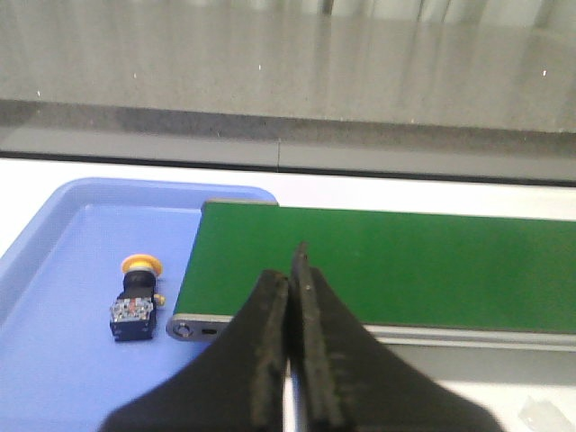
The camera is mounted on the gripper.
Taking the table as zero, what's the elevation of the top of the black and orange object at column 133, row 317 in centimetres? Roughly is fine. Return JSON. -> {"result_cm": 4}
